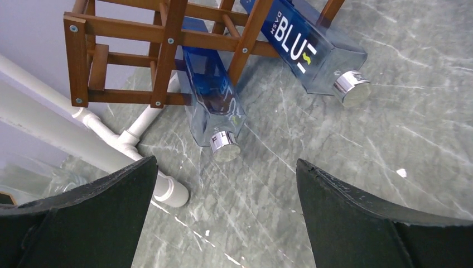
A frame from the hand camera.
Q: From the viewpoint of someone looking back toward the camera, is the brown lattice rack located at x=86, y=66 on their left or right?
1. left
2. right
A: 2
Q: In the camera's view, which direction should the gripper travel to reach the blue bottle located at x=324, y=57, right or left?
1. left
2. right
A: 2
